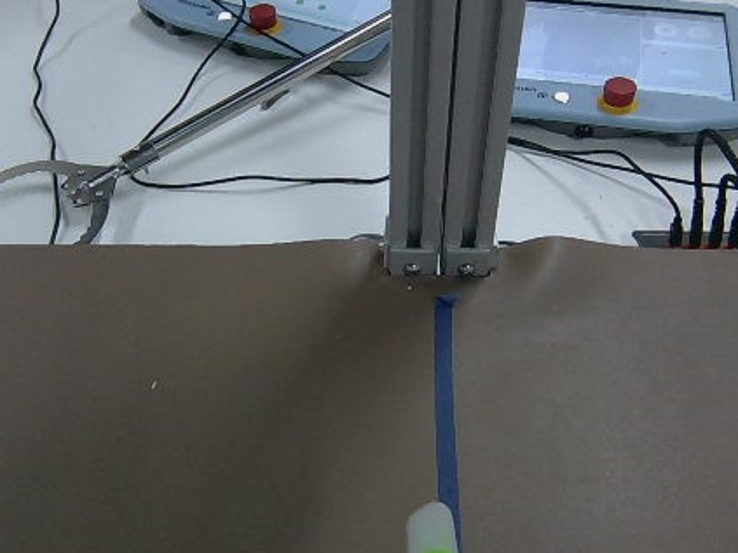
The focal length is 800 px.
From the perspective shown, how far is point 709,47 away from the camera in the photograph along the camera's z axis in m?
0.81

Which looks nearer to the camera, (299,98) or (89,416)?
(89,416)

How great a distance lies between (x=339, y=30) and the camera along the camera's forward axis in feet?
2.76

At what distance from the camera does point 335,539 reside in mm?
384

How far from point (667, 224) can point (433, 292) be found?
0.966 ft

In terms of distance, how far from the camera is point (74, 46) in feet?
2.93

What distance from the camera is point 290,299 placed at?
488 millimetres

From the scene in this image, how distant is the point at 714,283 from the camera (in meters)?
0.49

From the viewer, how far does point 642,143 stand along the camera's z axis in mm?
751

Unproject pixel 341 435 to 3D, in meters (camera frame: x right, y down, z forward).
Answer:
(-0.015, 0.084, 0.423)

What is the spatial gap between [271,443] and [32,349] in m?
0.16

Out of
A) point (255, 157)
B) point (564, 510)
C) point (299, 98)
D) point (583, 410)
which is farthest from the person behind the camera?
point (299, 98)

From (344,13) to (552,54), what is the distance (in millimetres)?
227

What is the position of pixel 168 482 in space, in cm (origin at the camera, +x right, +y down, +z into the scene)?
(-10.1, 10.4, 40.6)

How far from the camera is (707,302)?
481mm

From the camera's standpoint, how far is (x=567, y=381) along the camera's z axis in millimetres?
444

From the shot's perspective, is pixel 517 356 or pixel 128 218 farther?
pixel 128 218

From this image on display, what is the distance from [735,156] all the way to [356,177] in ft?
1.15

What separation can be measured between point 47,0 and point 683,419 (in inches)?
34.13

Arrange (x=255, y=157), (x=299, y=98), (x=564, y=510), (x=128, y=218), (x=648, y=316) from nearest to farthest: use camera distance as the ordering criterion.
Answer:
(x=564, y=510) → (x=648, y=316) → (x=128, y=218) → (x=255, y=157) → (x=299, y=98)

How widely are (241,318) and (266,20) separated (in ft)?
1.50

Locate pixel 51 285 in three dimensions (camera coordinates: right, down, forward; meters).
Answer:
(-0.197, 0.005, 0.501)

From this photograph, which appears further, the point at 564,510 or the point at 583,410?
the point at 583,410
